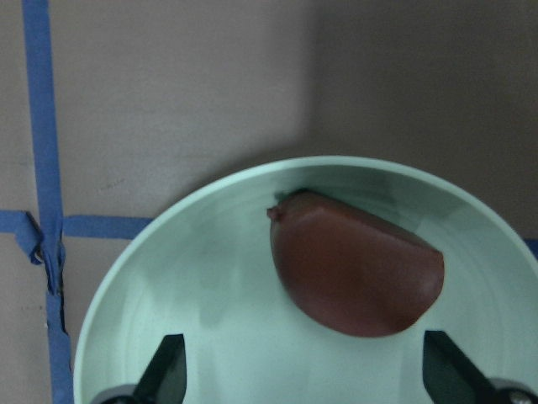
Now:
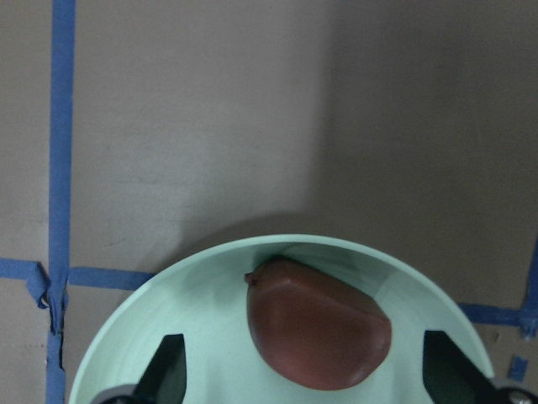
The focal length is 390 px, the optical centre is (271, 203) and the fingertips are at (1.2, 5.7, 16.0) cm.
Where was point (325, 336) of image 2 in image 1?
[367, 273]
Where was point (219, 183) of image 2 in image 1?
[229, 109]
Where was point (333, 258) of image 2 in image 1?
[366, 189]
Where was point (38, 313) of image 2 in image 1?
[32, 270]
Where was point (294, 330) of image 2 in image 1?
[330, 267]
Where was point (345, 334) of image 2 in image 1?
[387, 270]
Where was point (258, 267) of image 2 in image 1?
[281, 201]
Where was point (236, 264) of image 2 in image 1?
[256, 200]
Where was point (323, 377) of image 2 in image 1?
[364, 322]
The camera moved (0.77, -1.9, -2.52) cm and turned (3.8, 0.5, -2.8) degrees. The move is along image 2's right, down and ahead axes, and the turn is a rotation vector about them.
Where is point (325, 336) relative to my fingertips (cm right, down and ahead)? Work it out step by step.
In image 1: (367, 273)
Lens distortion: small
Without the rotation = (367, 273) rotated by (-3.8, -0.5, 2.8) degrees = (361, 304)
Disparity in x = 361 - 325 = 36 px
Pixels from centre = 361 - 271 = 90 px
Depth = (focal length * move right - pixels from centre * move ahead) / disparity = (390 * 0.77 - 90 * (-2.52)) / 36 = (300.3 - (-226.8)) / 36 = 527.1 / 36 = 14.6 cm
Right of the camera = (x - centre x) * depth / focal length = (325 - 271) * 14.6 / 390 = 2.0 cm
Down from the camera = (y - centre y) * depth / focal length = (336 - 203) * 14.6 / 390 = 5.0 cm
From the fingertips = (right, down, depth) - fingertips = (2.0, 5.0, 14.6) - (1.2, 5.7, 16.0) = (0.8, -0.7, -1.4) cm
Between the fingers? yes
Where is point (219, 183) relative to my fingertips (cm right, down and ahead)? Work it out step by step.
In image 1: (229, 109)
Lens distortion: small
Without the rotation = (229, 109) rotated by (-3.8, -0.5, 2.8) degrees = (230, 134)
Disparity in y = 134 - 183 = -49 px
Pixels from centre = 134 - 203 = -69 px
Depth = (focal length * move down - pixels from centre * move ahead) / disparity = (390 * (-1.9) - (-69) * (-2.52)) / (-49) = (-741 - 173.88) / (-49) = -914.88 / (-49) = 18.7 cm
Right of the camera = (x - centre x) * depth / focal length = (219 - 271) * 18.7 / 390 = -2.5 cm
Down from the camera = (y - centre y) * depth / focal length = (183 - 203) * 18.7 / 390 = -1.0 cm
From the fingertips = (right, down, depth) - fingertips = (-2.5, -1.0, 18.7) - (1.2, 5.7, 16.0) = (-3.7, -6.7, 2.7) cm
Between the fingers? no
